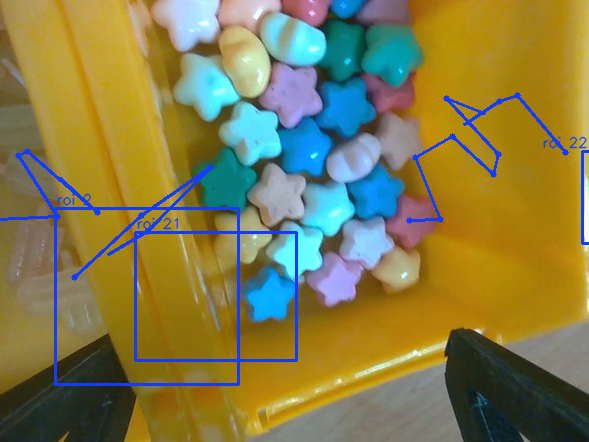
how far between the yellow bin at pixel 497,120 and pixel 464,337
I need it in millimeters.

about 77 mm

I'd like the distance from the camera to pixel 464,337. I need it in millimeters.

about 86 mm

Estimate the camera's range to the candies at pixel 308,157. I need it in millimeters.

about 138 mm

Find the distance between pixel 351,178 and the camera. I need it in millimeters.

about 143 mm

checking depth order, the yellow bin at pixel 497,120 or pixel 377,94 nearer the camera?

the yellow bin at pixel 497,120

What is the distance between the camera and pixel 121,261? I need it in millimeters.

about 76 mm

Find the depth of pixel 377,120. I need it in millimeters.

about 152 mm

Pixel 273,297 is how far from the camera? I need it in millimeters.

about 145 mm

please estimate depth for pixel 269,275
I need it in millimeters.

about 144 mm

